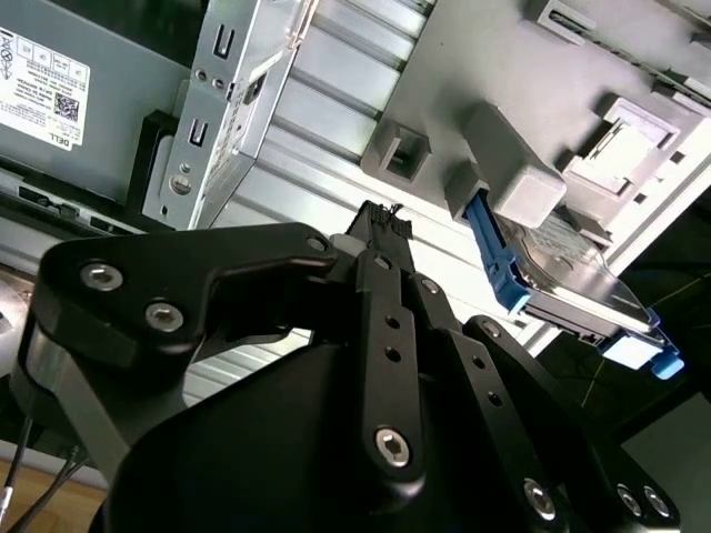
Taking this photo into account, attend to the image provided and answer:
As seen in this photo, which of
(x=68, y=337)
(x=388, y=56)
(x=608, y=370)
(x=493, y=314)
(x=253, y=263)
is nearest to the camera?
(x=68, y=337)

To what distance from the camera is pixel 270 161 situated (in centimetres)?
36.3

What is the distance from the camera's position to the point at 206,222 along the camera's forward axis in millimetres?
261

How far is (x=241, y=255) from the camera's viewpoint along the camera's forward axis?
0.10 metres

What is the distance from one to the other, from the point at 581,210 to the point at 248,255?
0.34m

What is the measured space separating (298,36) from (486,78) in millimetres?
136

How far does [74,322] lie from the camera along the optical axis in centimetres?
6.6

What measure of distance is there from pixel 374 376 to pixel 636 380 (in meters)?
1.80

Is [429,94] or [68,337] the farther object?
[429,94]

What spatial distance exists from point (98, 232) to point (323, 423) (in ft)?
0.63

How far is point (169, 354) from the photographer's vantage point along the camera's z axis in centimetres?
6.7

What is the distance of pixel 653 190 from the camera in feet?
1.18

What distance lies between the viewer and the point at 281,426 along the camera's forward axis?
6.7 cm

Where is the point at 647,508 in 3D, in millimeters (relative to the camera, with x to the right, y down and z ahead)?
(54, 45, 80)

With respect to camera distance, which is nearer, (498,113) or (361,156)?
(498,113)

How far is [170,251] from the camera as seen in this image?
3.37 inches

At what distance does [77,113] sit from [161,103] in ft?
0.13

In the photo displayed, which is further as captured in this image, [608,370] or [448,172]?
[608,370]

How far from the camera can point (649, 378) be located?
1522 millimetres

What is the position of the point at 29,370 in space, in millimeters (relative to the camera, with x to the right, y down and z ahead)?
(-58, 19, 77)

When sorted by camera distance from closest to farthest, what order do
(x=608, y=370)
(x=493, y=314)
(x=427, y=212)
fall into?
1. (x=427, y=212)
2. (x=493, y=314)
3. (x=608, y=370)

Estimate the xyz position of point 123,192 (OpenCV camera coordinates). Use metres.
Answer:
(-0.111, -0.035, 0.211)

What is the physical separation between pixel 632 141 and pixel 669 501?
0.31m
